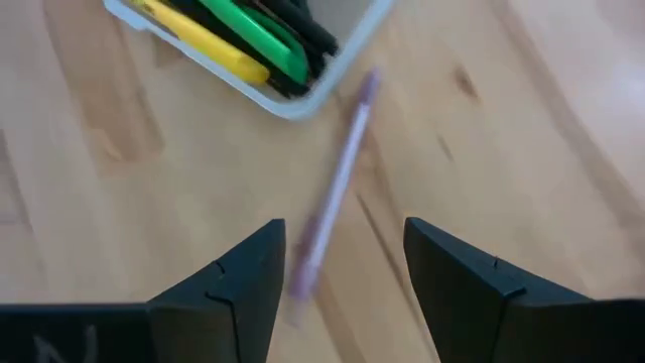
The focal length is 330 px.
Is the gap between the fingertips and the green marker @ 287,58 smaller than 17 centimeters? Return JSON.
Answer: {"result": true}
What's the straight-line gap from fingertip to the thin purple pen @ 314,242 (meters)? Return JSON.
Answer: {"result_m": 0.067}
